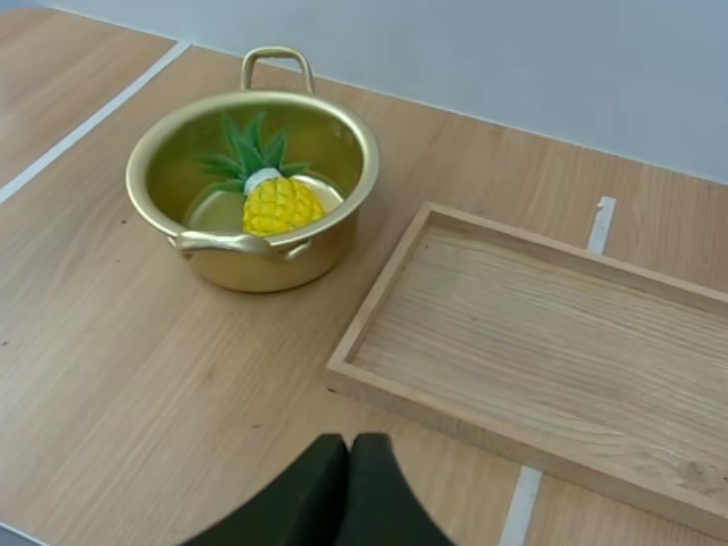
Is the distance from the camera to point (435, 199) greater than the distance to point (148, 34)? No.
Say the depth of point (544, 232). 46.8cm.
Which of these two is further from the camera: point (46, 211), point (497, 508)? Point (46, 211).
If I'm looking through this camera, how far away is point (441, 449)? 35.4cm.
Tell me the distance between the camera and point (94, 407). 38.2cm.
